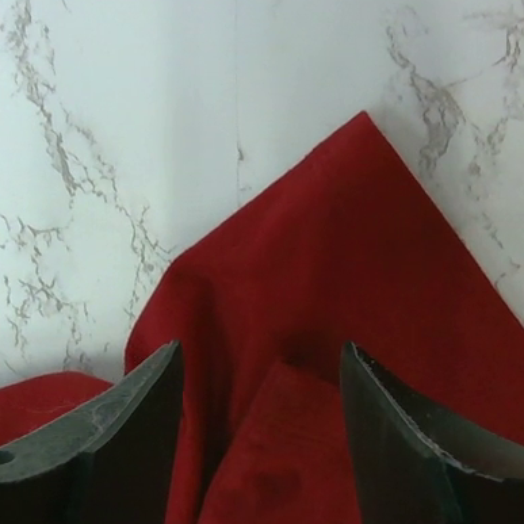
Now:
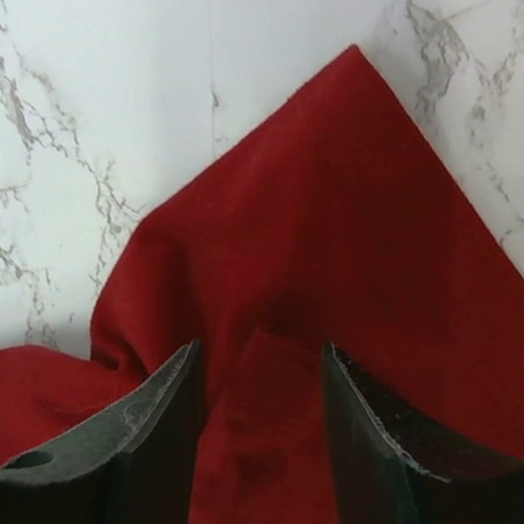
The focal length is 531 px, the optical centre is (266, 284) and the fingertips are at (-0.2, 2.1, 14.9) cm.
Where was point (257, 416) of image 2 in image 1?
[276, 439]
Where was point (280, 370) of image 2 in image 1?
[297, 397]
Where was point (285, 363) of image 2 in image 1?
[301, 391]
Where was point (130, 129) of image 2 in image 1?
[163, 178]
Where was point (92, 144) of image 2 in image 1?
[129, 191]
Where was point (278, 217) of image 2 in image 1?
[296, 260]
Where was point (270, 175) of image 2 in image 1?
[289, 222]
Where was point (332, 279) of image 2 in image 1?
[344, 316]
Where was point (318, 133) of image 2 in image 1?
[332, 186]
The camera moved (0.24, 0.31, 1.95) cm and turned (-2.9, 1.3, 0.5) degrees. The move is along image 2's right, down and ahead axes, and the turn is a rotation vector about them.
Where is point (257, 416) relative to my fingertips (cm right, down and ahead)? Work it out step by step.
Same point in image 1: (276, 439)
Lens distortion: small
With the camera's turn undone = (276, 439) rotated by (2.9, -1.3, -0.5) degrees = (265, 410)
Parallax in x = 265 - 257 = 8 px, too small to triangulate
Depth by eye ≈ 16.6 cm
Right of the camera = (x - centre x) * depth / focal length = (257 - 266) * 16.6 / 531 = -0.3 cm
Down from the camera = (y - centre y) * depth / focal length = (416 - 284) * 16.6 / 531 = 4.1 cm
Offset = (right, down, depth) - fingertips = (-0.3, 4.1, 16.6) - (-0.2, 2.1, 14.9) = (-0.1, 2.0, 1.7) cm
Would closing now pinch that exact spot? no
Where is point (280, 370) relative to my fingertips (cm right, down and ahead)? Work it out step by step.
Same point in image 1: (297, 397)
Lens distortion: small
With the camera's turn undone = (297, 397) rotated by (2.9, -1.3, -0.5) degrees = (286, 369)
Parallax in x = 286 - 280 = 6 px, too small to triangulate
Depth by eye ≈ 16.5 cm
Right of the camera = (x - centre x) * depth / focal length = (280 - 266) * 16.5 / 531 = 0.4 cm
Down from the camera = (y - centre y) * depth / focal length = (370 - 284) * 16.5 / 531 = 2.7 cm
Offset = (right, down, depth) - fingertips = (0.4, 2.7, 16.5) - (-0.2, 2.1, 14.9) = (0.6, 0.6, 1.6) cm
Would closing now pinch that exact spot? maybe
